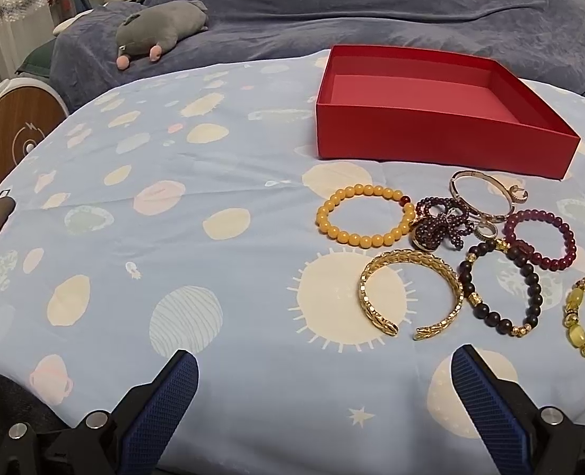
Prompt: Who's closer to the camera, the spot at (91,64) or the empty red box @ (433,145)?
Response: The empty red box @ (433,145)

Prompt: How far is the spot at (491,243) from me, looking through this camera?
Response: ~7.4 in

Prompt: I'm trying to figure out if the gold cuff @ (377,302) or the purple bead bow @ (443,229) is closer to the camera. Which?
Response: The gold cuff

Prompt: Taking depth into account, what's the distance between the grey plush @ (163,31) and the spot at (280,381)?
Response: ~47.5 in

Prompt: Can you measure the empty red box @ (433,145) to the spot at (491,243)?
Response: ~4.0 in

